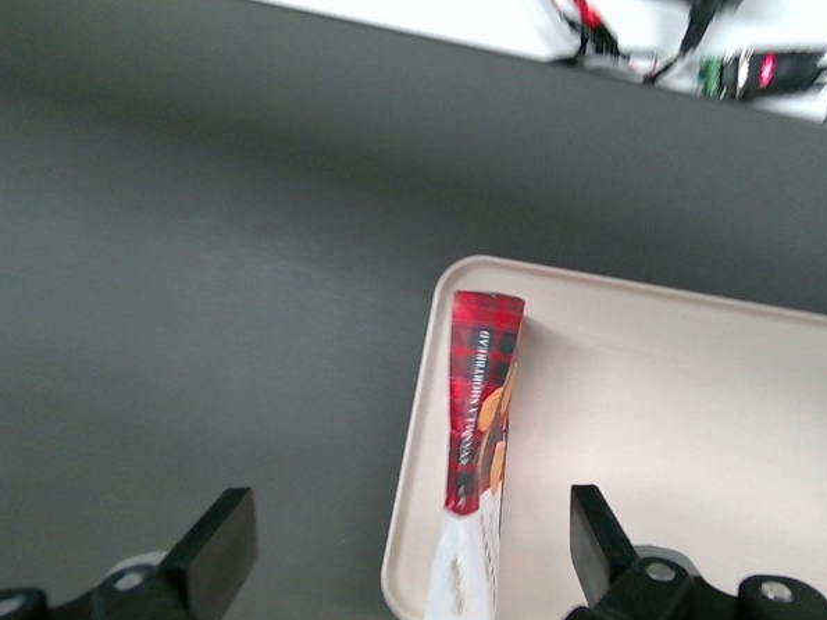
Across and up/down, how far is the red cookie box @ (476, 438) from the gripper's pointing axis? Shift 0.027 metres to the right and 0.033 metres down.
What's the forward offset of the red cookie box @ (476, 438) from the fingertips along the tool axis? 0.122 metres.
